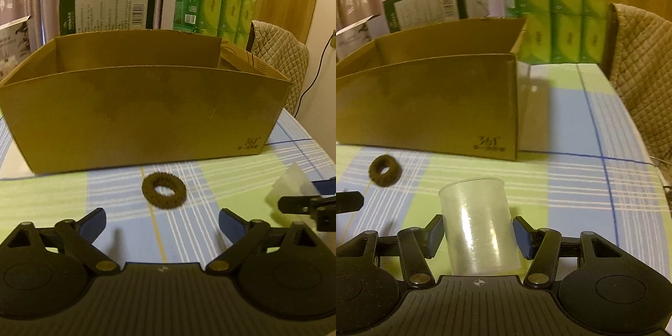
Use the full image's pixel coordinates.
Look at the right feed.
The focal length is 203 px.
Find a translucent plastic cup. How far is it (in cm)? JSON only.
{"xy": [479, 228], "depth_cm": 12.4}
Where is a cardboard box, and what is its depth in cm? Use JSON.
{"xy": [425, 106], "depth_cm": 20.1}
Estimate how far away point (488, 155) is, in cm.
24.2
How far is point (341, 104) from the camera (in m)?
0.226
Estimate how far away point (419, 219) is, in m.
0.205
